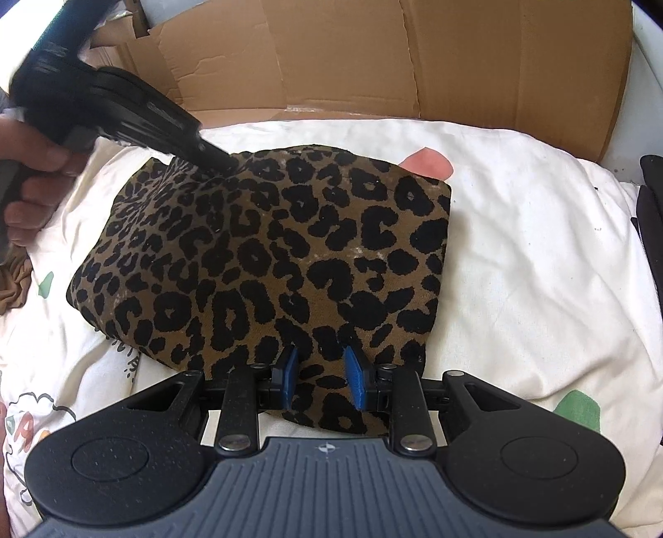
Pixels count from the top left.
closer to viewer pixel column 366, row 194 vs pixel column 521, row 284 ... pixel column 521, row 284
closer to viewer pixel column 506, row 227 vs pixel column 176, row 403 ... pixel column 176, row 403
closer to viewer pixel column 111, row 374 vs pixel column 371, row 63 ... pixel column 111, row 374
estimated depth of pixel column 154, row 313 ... 183 mm
